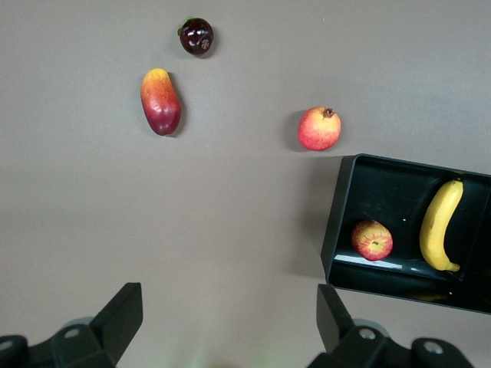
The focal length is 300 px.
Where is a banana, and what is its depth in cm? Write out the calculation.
Location: (440, 210)
Opposite edges: (439, 270), (442, 185)
Apparent size = √((442 − 439)² + (270 − 185)²) = 85 px
Actual size ≈ 17.0 cm
Depth = focal length × actual size / apparent size = 300 × 17.0 / 85 = 60.0 cm
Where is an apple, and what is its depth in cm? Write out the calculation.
Location: (319, 126)
Opposite edges: (319, 106), (319, 150)
Apparent size = 150 − 106 = 44 px
Actual size ≈ 7.6 cm
Depth = focal length × actual size / apparent size = 300 × 7.6 / 44 = 51.8 cm
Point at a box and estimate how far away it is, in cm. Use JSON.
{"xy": [389, 191], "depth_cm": 59.7}
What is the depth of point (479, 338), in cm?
64.5
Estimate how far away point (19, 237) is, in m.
0.647
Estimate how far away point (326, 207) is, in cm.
60.9
